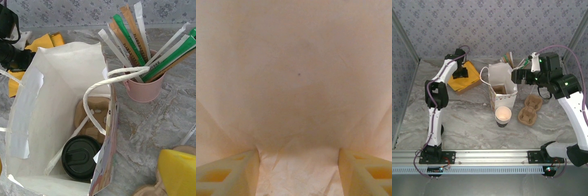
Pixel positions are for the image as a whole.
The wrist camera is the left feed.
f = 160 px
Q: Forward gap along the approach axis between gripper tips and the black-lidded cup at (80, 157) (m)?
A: approx. 0.168m
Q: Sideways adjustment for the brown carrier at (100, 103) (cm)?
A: right by 6.3cm
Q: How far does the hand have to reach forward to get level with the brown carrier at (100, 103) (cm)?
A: approx. 32.8cm
